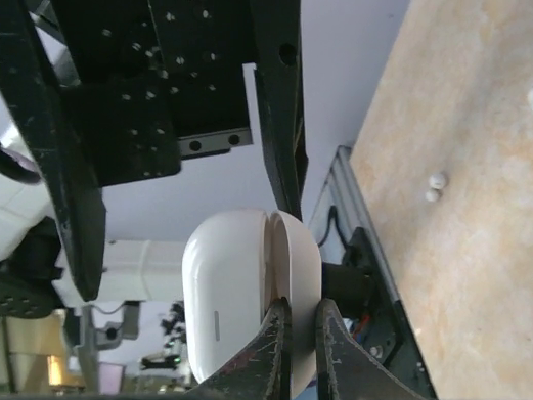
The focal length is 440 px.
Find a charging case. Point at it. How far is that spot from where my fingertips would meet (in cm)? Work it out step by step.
Where the fingertips would meet: at (308, 307), depth ≈ 14.9 cm
Charging case: at (234, 295), depth ≈ 14.3 cm
Ahead = object depth − fingertip depth = 14.3 − 14.9 = -0.6 cm
Right of the fingertips ≈ -2.4 cm
Down from the fingertips ≈ -0.5 cm
Straight-line distance = √(ahead² + right² + down²) = √((-0.6)² + (-2.4)² + (-0.5)²) = 2.5 cm
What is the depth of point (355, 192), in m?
0.643
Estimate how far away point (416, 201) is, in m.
0.471
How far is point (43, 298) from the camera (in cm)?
43.0
